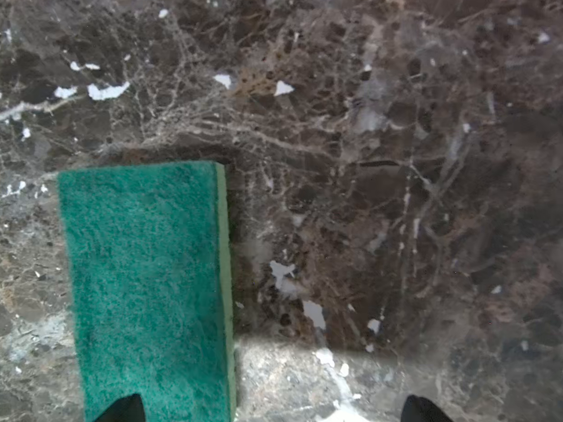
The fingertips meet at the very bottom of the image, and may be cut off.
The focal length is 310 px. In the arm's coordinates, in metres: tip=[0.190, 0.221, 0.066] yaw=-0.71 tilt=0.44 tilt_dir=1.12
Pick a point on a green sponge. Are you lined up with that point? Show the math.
Green sponge: pixel (144, 219)
Where the gripper would land: (285, 343)
Error right in the picture ≈ -0.060 m
Error up in the picture ≈ 0.056 m
Picture right, in the arm's axes = (cos(yaw), sin(yaw)) = (cos(-0.71), sin(-0.71)) = (0.758, -0.652)
Picture up, in the arm's axes = (-sin(yaw), cos(yaw)) = (0.652, 0.758)
Move = error right · picture right + error up · picture up = -0.060 · (0.758, -0.652) + 0.056 · (0.652, 0.758) = (-0.009, 0.082) m
Goal = tip + move = (0.190, 0.221) + (-0.009, 0.082) = (0.181, 0.303) m
Distance to move = √((-0.009)² + 0.082²) = 0.082 m
Lined up (within 0.02 m)? 0.082 ≥ 0.02, so no
